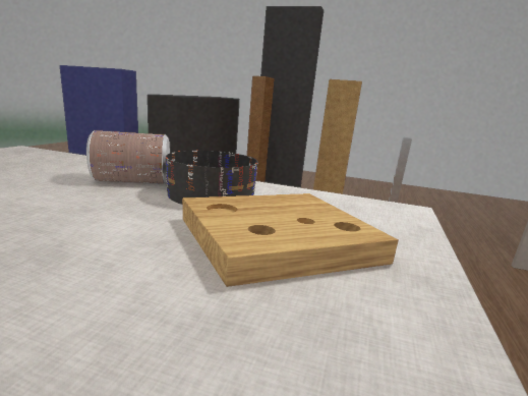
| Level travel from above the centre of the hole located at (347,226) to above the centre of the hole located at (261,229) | 9.0 cm |
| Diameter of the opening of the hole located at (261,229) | 2.6 cm |
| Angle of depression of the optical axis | 16 deg |
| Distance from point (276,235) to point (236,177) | 15.8 cm |
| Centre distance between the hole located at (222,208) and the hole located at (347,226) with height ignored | 13.1 cm |
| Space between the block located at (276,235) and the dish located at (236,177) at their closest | 2.8 cm |
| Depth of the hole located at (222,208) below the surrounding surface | 0.5 cm |
